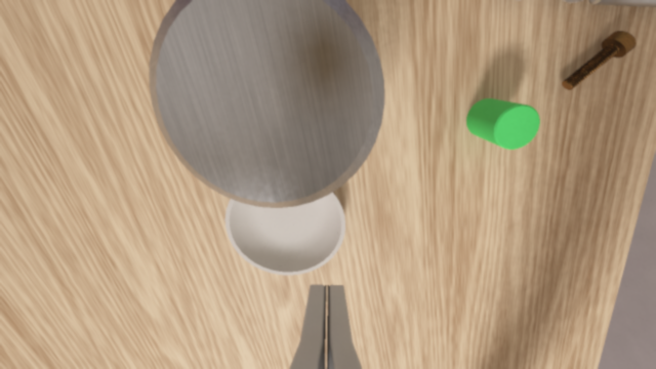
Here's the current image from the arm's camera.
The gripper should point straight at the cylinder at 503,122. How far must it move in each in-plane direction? 10 centimeters right, then 7 centimeters up
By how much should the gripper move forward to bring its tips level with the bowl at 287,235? 9 centimeters
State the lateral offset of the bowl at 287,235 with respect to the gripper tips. 3 centimeters left
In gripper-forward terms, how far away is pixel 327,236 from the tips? 8 centimeters
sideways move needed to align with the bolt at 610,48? 17 centimeters right
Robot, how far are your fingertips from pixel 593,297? 28 centimeters
